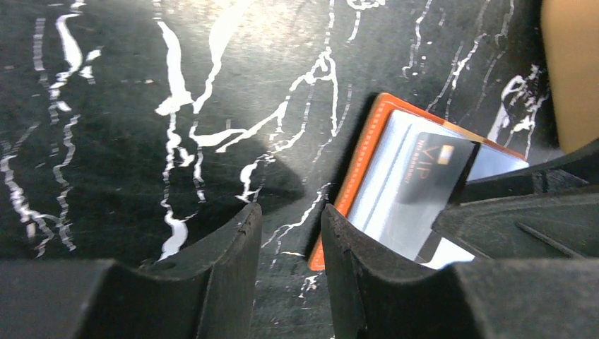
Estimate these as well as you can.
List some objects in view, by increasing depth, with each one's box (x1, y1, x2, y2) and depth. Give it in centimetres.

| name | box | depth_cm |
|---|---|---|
| white tray with orange rim | [335, 93, 528, 268] | 16.2 |
| brown cardboard box | [542, 0, 599, 153] | 17.1 |

